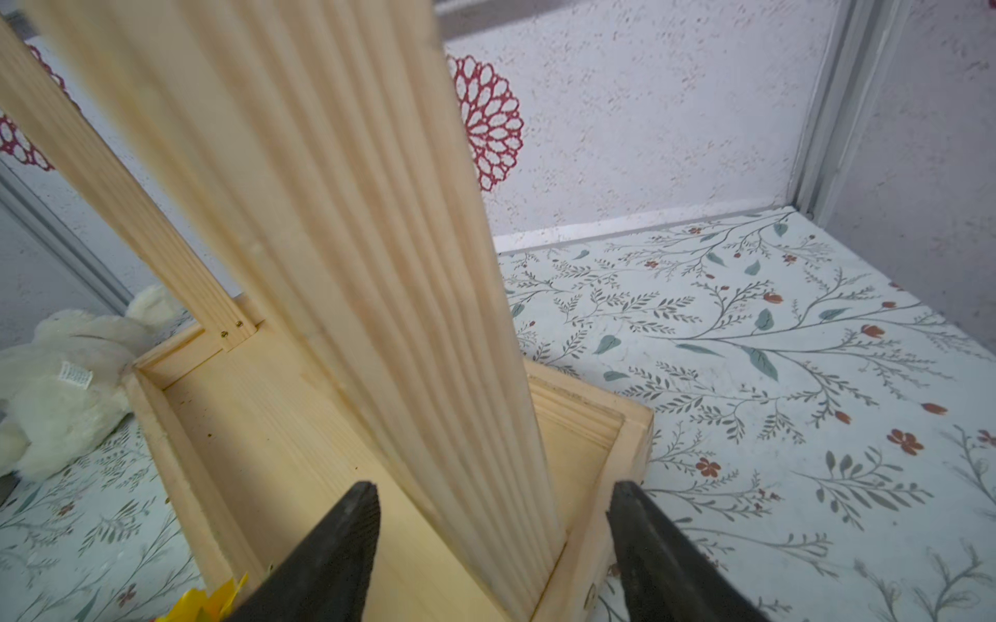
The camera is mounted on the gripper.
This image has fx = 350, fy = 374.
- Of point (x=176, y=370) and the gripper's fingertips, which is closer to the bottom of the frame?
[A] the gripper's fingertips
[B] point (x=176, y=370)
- [A] the gripper's fingertips
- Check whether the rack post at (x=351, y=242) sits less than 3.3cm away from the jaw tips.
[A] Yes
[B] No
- [B] No
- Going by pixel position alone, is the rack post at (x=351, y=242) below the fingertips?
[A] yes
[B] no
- [B] no
